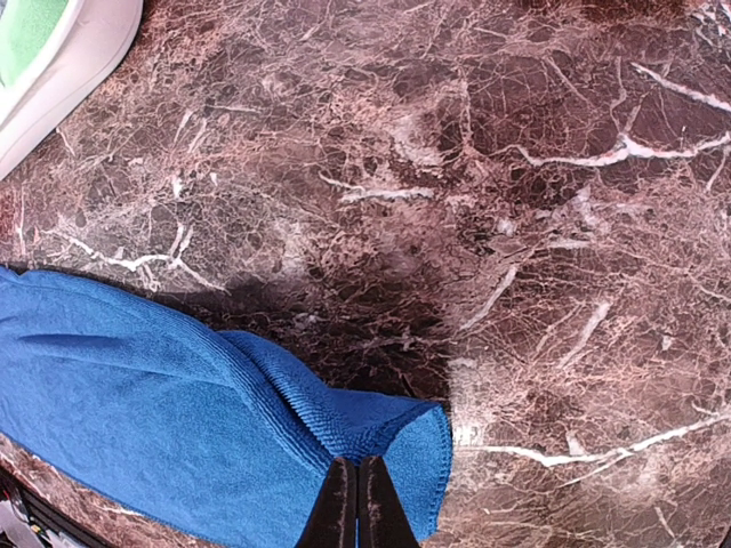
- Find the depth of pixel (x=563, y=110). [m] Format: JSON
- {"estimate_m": 0.164}
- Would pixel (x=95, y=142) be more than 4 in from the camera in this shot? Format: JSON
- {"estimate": true}
